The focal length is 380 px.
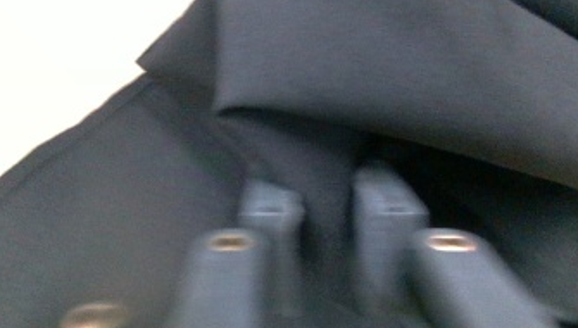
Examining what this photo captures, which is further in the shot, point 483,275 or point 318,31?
point 318,31

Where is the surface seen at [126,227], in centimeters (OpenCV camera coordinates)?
(-5.2, 2.0, 12.0)

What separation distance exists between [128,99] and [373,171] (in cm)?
10.9

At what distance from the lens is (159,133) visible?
14.3cm

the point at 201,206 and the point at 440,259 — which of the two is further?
the point at 201,206

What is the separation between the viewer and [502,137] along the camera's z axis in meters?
0.095

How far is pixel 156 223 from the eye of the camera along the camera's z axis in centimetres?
11.9

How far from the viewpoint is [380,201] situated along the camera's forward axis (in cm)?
8.5

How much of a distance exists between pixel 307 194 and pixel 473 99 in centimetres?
4.7

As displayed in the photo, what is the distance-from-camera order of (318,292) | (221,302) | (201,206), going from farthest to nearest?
(201,206)
(318,292)
(221,302)

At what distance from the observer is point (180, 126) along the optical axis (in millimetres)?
144

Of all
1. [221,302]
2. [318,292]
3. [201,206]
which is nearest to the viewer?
[221,302]

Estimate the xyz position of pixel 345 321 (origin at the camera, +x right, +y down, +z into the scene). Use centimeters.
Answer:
(1.3, 3.7, 8.8)

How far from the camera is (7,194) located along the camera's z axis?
0.453ft

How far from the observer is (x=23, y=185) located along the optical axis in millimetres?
140

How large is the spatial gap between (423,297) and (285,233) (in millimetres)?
30

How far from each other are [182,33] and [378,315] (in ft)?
0.351

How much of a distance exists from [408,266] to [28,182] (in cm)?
13.9

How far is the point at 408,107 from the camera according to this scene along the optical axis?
0.090 meters

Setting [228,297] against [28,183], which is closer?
[228,297]

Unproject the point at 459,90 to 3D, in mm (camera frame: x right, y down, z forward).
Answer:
(41, -18, 91)

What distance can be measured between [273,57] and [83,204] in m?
0.086

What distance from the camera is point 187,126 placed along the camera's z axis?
0.143 m
